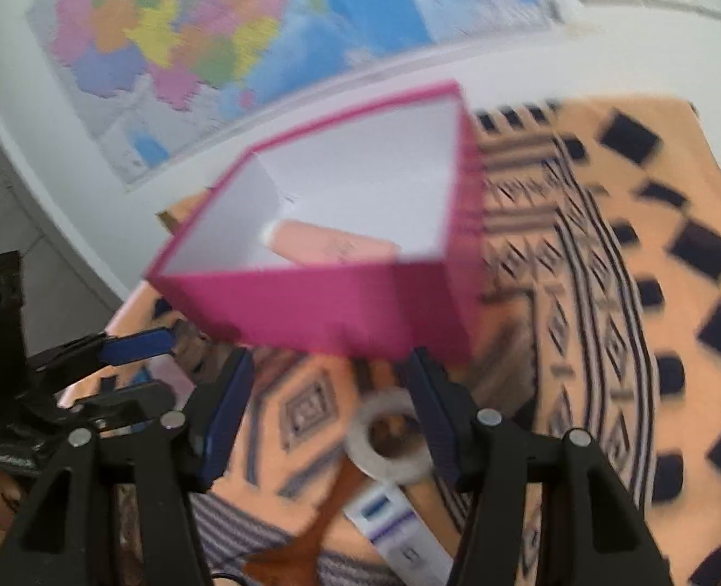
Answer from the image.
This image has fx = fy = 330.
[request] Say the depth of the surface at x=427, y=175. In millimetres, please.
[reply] 367 mm
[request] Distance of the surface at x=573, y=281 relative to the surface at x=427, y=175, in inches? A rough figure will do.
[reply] 9 in
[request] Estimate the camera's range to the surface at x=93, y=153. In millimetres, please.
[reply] 597 mm
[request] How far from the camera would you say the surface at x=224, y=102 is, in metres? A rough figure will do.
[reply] 0.41 m
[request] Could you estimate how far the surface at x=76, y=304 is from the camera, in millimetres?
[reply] 1066 mm
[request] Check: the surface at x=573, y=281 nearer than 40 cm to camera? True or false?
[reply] true
